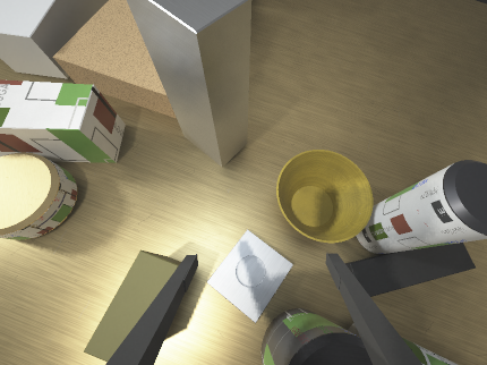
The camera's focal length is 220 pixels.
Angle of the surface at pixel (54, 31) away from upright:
0°
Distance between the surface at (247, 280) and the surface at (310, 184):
132 millimetres
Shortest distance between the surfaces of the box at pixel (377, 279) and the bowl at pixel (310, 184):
34 millimetres
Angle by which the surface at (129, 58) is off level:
0°
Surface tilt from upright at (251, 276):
90°
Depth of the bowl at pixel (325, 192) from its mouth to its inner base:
45 millimetres
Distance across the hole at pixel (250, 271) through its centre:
31 millimetres
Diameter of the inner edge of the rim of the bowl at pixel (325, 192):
96 millimetres
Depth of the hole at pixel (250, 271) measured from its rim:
3 millimetres
